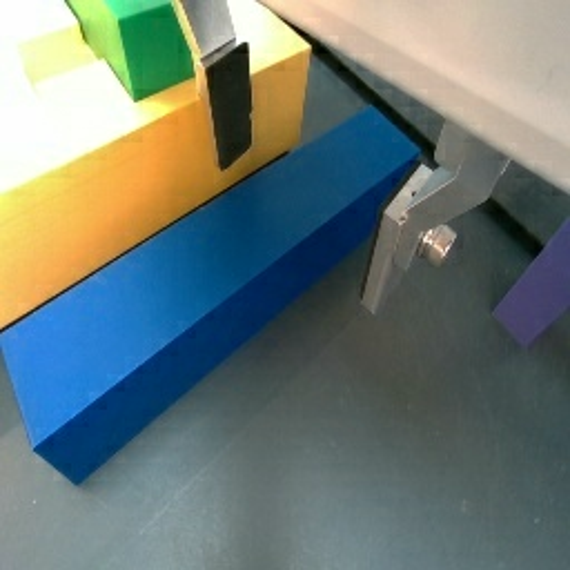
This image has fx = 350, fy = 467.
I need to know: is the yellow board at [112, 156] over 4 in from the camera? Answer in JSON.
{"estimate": true}
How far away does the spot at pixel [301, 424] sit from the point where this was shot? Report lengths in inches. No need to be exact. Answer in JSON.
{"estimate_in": 6}
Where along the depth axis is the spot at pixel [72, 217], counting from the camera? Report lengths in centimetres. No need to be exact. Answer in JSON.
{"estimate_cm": 15}
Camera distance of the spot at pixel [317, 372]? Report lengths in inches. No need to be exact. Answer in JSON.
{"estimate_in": 6}
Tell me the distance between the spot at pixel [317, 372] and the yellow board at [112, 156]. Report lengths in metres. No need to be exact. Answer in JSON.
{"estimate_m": 0.12}
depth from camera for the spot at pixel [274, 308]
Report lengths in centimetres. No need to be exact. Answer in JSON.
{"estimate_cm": 17}
